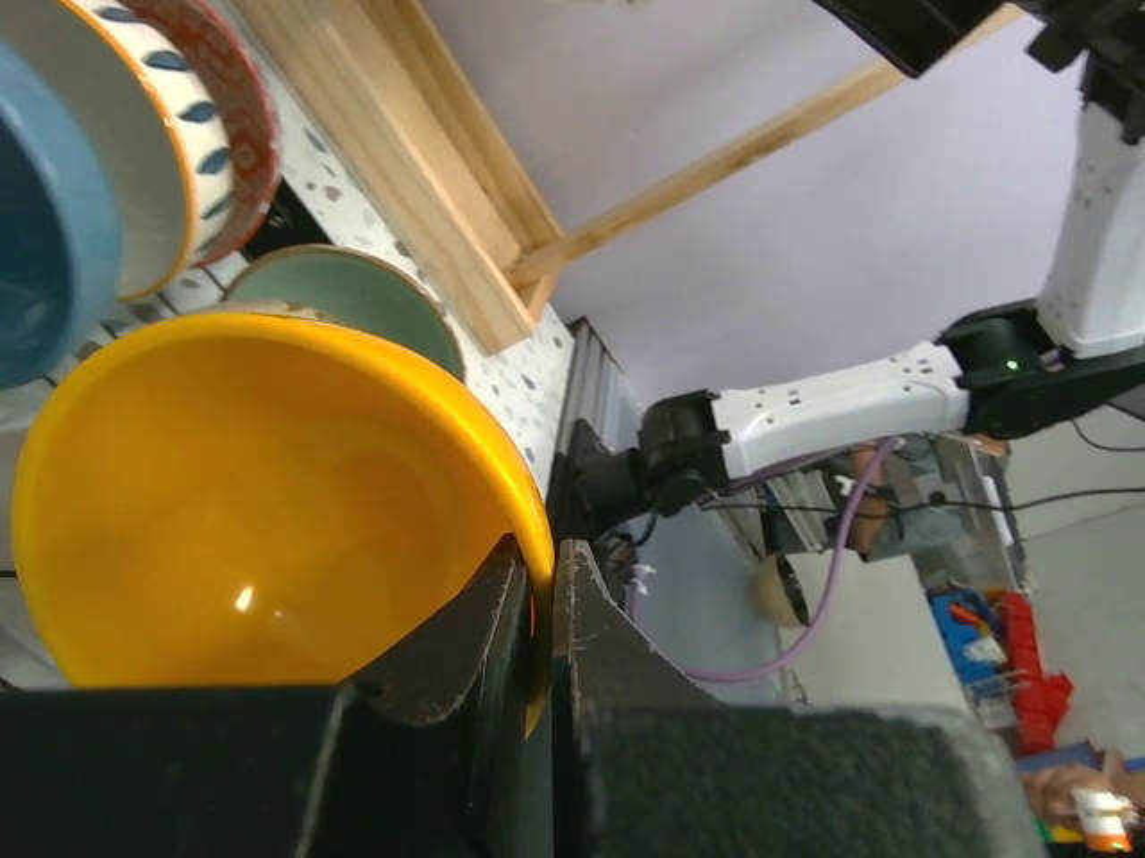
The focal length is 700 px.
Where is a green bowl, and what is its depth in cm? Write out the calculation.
Location: (376, 299)
Endpoints: (255, 262), (452, 330)
Span in pixels = sqrt((452 - 255)**2 + (330 - 262)**2) = 208 px
Physical span ~ 9.0 cm
Depth = focal length * physical span / span in pixels = 700 * 9.0 / 208 = 30.3 cm
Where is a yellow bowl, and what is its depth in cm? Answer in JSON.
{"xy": [256, 496], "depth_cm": 17.2}
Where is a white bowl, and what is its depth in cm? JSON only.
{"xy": [129, 88], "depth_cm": 22.3}
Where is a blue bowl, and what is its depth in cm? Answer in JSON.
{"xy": [61, 224], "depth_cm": 18.5}
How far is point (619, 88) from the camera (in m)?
0.72
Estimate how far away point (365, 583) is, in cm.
18.1
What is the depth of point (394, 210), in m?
0.55
